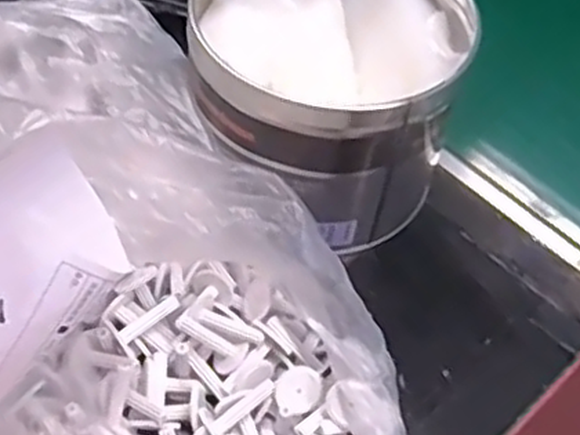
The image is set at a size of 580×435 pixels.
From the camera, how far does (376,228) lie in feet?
1.288

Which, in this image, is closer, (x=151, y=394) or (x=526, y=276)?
(x=151, y=394)

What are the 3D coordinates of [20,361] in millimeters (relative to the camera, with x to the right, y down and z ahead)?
(-98, 52, 282)

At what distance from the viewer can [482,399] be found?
0.359m

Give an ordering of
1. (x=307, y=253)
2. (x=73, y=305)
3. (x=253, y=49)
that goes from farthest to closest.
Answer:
(x=253, y=49) → (x=307, y=253) → (x=73, y=305)

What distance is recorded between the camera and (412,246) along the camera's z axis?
407mm

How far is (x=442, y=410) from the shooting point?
353mm

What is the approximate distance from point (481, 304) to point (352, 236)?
6.9cm

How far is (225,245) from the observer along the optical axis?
1.064ft

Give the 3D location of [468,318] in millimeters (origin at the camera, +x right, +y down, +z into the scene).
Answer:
(84, 48, 386)

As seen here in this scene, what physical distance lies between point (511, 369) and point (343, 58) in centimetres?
17.4

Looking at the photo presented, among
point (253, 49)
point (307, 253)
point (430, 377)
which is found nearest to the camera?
point (307, 253)

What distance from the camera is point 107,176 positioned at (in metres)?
0.309

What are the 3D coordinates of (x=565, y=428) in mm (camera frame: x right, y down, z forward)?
(119, 92, 353)

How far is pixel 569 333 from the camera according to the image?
0.384 meters

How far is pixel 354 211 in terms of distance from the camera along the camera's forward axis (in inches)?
14.79

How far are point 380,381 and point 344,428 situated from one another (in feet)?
0.078

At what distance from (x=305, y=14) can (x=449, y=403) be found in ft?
0.667

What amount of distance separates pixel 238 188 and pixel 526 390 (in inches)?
6.31

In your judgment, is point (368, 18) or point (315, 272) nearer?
point (315, 272)

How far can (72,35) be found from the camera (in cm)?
37.1

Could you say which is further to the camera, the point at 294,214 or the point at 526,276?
the point at 526,276
